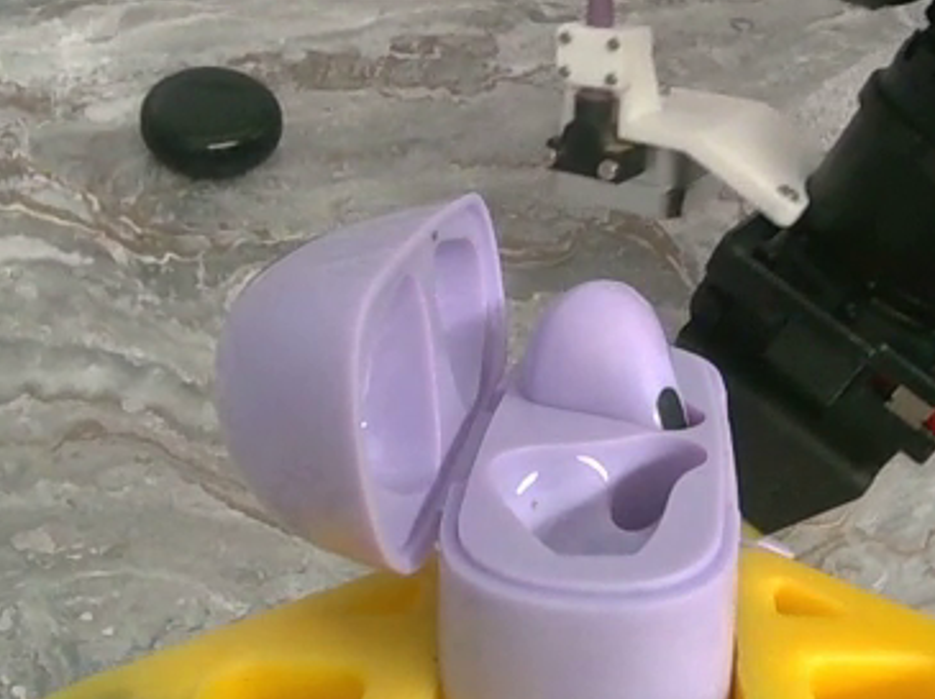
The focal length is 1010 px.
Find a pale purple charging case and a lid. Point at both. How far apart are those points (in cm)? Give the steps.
Pale purple charging case: pixel (590, 526), depth ≈ 7.4 cm
Lid: pixel (362, 357), depth ≈ 6.1 cm
Difference in the image plane ≈ 2.0 cm
Depth difference = 7.4 - 6.1 = 1.3 cm
Distance = √(difference in the image plane² + depth difference²) = √(2.0² + 1.3²) = 2.4 cm
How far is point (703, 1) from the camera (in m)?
0.529
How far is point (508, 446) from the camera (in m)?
0.074
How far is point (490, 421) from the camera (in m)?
0.086
